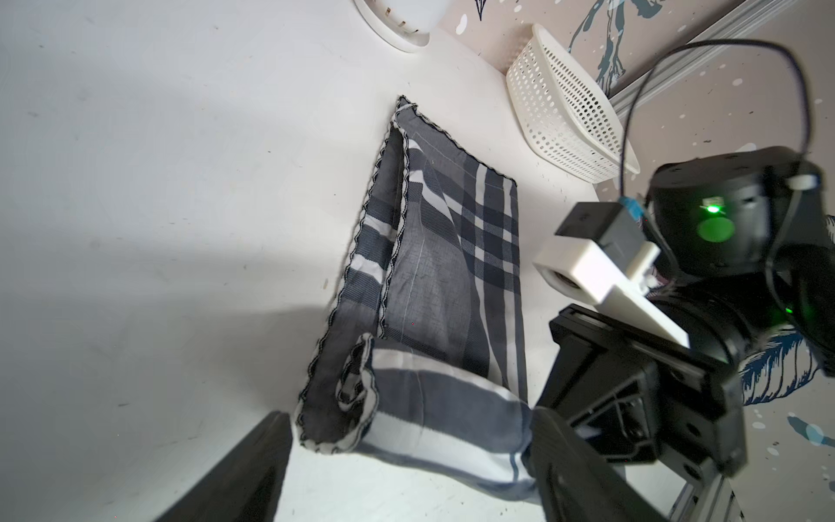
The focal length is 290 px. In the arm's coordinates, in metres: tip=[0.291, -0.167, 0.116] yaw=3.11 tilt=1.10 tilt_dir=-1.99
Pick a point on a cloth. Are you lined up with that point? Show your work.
Cloth: pixel (413, 396)
Going straight down, the gripper lands at: (308, 424)
Gap right in the image ≈ 0.031 m
Gap up in the image ≈ 0.012 m
Image right, in the arm's axes = (cos(yaw), sin(yaw)) = (cos(3.11), sin(3.11)) = (-1.000, 0.032)
Image up, in the arm's axes = (-sin(yaw), cos(yaw)) = (-0.032, -1.000)
Move = gap right × image right + gap up × image up = 0.031 × (-1.000, 0.032) + 0.012 × (-0.032, -1.000) = (-0.031, -0.011) m
Target = tip + move = (0.291, -0.167) + (-0.031, -0.011) = (0.260, -0.178) m
Distance to move = √((-0.031)² + (-0.011)²) = 0.033 m
Lined up (within 0.02 m)? 0.033 ≥ 0.02, so no
